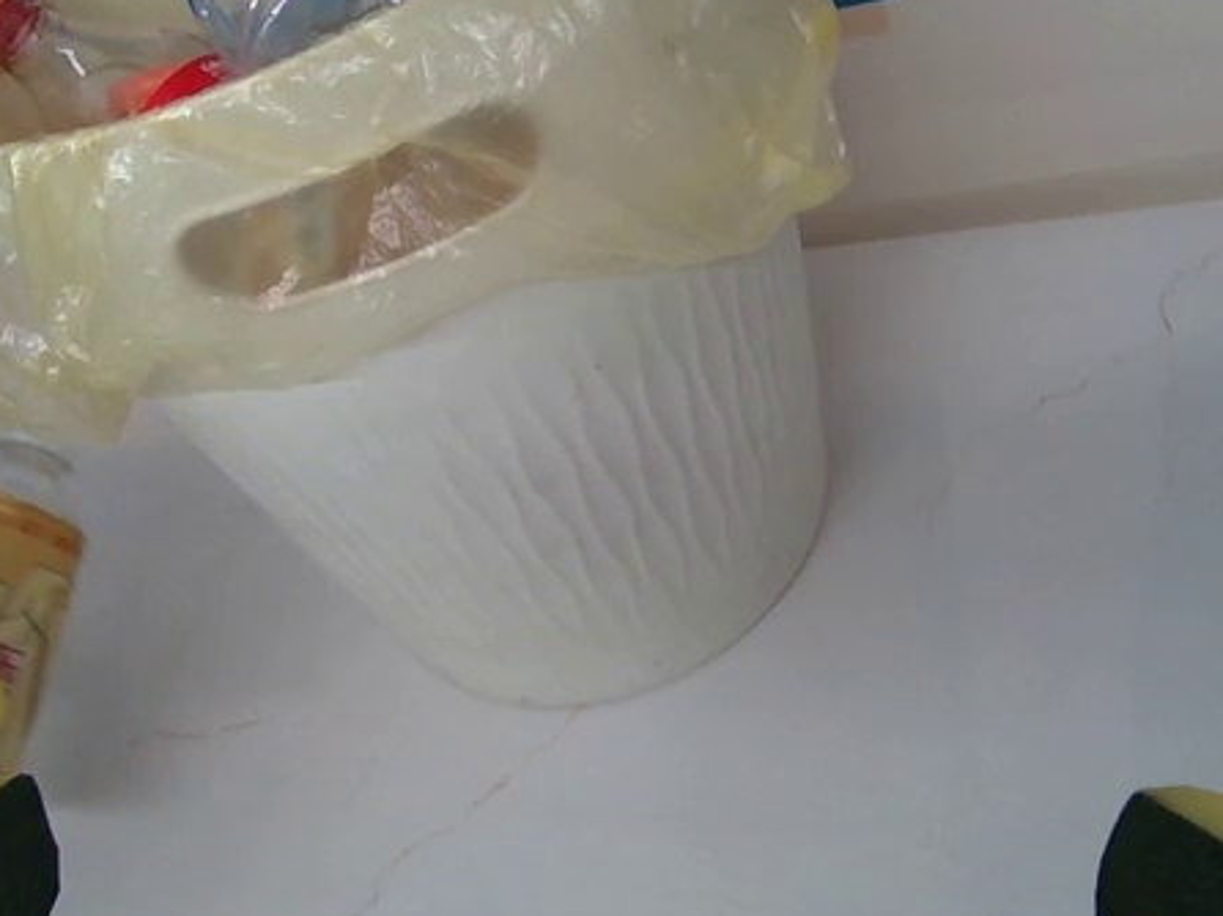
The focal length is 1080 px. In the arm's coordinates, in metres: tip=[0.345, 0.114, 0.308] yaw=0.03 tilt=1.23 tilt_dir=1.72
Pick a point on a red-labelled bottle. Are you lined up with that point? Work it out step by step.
Red-labelled bottle: pixel (86, 72)
Spot straight below the gripper: below the picture
Gap right in the picture ≈ -0.164 m
Gap up in the picture ≈ 0.267 m
Picture right, in the arm's axes = (cos(yaw), sin(yaw)) = (cos(0.03), sin(0.03)) = (1.000, 0.030)
Picture up, in the arm's axes = (-sin(yaw), cos(yaw)) = (-0.030, 1.000)
Move = gap right × picture right + gap up × picture up = -0.164 × (1.000, 0.030) + 0.267 × (-0.030, 1.000) = (-0.172, 0.262) m
Target = tip + move = (0.345, 0.114) + (-0.172, 0.262) = (0.173, 0.376) m
Distance to move = √((-0.172)² + 0.262²) = 0.313 m
Lined up (within 0.02 m)? 0.313 ≥ 0.02, so no
